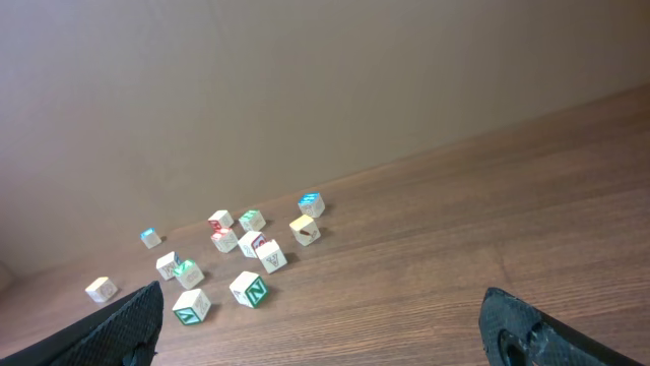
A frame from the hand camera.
### Say whether the spot at pixel column 343, row 15 is located less than 0.2 meters from the camera that shot this. Return JSON.
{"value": false}

### Less than 1 meter between the lens and the spot at pixel column 57, row 296? Return JSON.
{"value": true}

### Of the spot at pixel column 597, row 211 and the spot at pixel column 525, row 129, is the latter farther from the camera? Return JSON.
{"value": true}

